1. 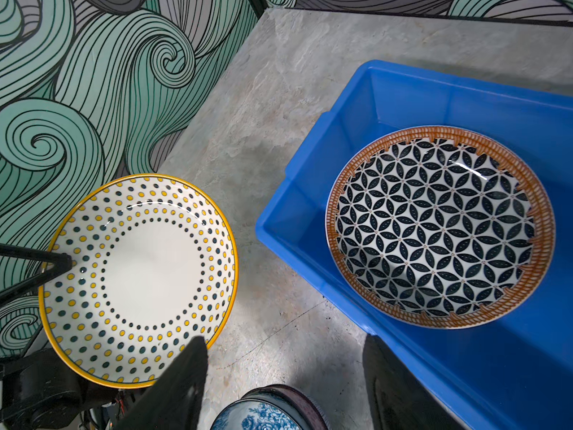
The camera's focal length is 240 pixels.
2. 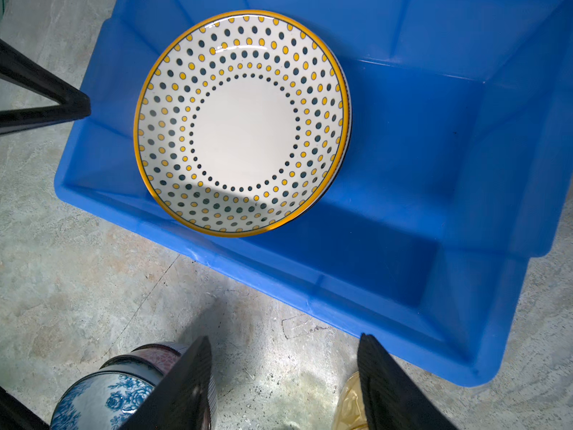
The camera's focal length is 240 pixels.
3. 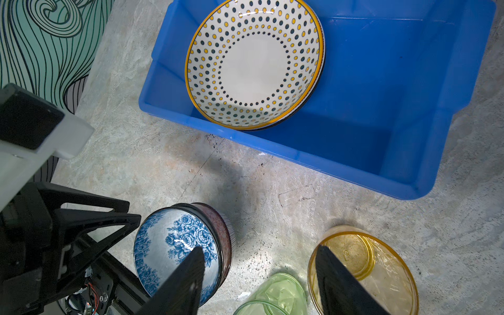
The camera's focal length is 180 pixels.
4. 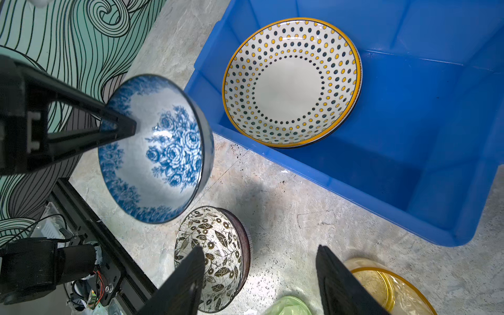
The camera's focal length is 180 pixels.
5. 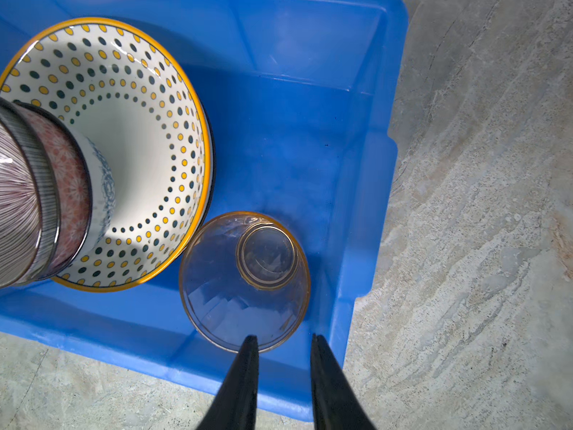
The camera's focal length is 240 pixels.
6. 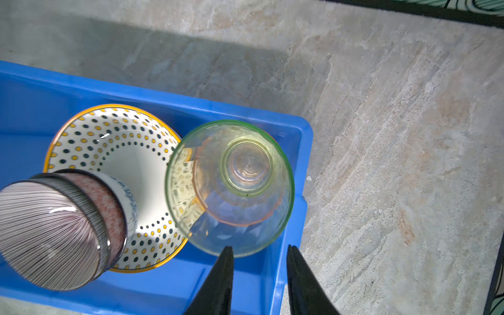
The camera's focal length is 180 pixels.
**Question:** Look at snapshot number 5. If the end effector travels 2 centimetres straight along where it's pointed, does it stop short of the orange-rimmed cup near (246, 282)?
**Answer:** yes

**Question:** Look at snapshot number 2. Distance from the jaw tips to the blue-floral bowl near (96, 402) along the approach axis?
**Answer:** Approximately 4.4 centimetres.

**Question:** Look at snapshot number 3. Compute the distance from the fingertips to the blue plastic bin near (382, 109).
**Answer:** Around 24.6 centimetres to the blue plastic bin near (382, 109).

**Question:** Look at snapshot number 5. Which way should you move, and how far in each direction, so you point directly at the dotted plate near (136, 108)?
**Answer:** Slide 12.7 centimetres left and 6.5 centimetres up.

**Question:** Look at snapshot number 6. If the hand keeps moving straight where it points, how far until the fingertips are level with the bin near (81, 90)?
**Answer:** Roughly 13.7 centimetres ahead of the tips.

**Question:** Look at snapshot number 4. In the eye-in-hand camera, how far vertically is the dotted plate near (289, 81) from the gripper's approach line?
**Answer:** A correction of 5.6 centimetres up.

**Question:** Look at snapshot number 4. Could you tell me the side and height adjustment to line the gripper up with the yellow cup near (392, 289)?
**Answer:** 16.3 centimetres right and 14.5 centimetres down in the end effector's frame.

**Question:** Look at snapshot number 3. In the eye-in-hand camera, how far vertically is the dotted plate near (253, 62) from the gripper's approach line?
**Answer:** Move 8.3 centimetres up.

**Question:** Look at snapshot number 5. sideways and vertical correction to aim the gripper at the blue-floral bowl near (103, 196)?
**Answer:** Just 12.8 centimetres left and 1.6 centimetres up.

